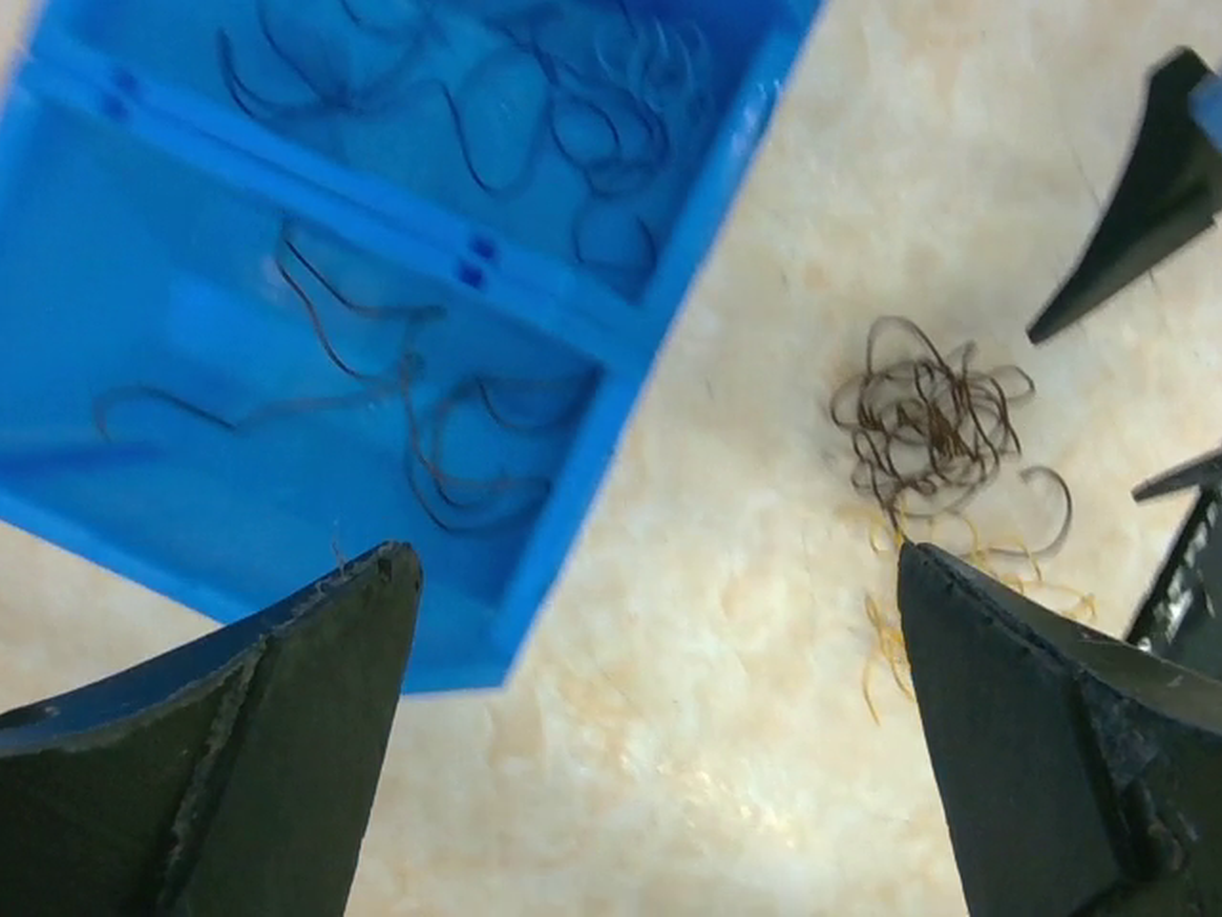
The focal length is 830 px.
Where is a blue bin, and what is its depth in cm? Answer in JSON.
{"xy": [279, 352], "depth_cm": 39.0}
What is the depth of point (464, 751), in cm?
40.2
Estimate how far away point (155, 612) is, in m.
0.402
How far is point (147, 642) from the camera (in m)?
0.403
